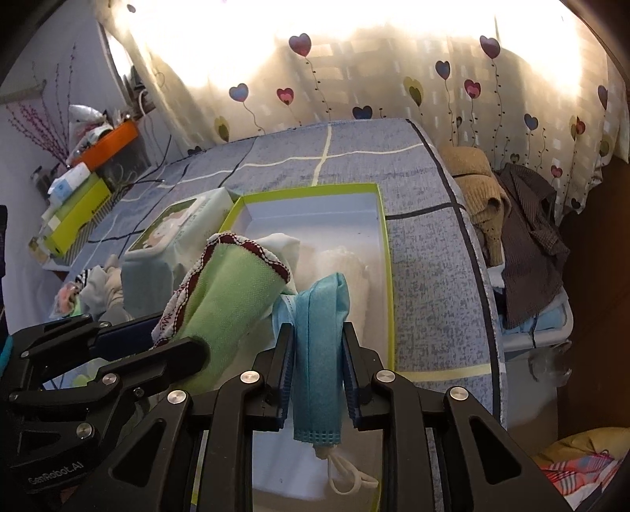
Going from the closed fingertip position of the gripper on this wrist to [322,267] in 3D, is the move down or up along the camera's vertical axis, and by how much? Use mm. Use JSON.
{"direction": "up", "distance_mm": 37}

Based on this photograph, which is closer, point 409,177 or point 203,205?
point 203,205

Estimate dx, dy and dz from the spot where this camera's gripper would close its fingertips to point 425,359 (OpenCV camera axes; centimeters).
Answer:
(7.2, 2.4, 1.1)

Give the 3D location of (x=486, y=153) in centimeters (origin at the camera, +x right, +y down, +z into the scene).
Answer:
(47.6, -31.7, 49.1)

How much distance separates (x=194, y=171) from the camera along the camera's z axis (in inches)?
17.81

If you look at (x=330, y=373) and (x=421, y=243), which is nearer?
(x=330, y=373)

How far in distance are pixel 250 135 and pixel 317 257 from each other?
0.487 m

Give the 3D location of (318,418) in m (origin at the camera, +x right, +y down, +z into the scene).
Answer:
(0.002, 0.069, 0.096)

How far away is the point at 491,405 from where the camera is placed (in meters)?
0.102

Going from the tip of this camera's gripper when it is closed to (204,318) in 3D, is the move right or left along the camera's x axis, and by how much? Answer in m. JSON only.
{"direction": "left", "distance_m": 0.054}

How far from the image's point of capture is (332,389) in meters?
0.099

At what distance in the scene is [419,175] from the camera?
0.840 feet

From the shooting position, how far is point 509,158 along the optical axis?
1.569 feet

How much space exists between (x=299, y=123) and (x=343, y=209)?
0.406 metres

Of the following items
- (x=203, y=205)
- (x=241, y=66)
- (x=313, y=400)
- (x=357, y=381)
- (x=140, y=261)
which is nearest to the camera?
(x=357, y=381)

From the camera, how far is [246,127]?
0.495m

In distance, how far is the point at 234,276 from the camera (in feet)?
0.376

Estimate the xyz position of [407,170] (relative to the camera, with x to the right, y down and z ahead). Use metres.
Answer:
(0.116, -0.121, 0.271)

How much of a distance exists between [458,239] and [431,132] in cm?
43.4

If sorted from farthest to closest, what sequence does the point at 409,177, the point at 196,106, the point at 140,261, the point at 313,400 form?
the point at 196,106 → the point at 409,177 → the point at 140,261 → the point at 313,400

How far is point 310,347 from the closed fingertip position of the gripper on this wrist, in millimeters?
23

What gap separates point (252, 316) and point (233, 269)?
0.082 feet

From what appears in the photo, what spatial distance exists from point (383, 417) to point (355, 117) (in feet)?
1.887

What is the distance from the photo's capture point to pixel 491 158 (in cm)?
49.7

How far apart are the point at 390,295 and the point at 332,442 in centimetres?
9.3

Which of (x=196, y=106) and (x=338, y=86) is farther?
(x=196, y=106)

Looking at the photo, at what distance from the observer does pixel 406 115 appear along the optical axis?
1.544ft
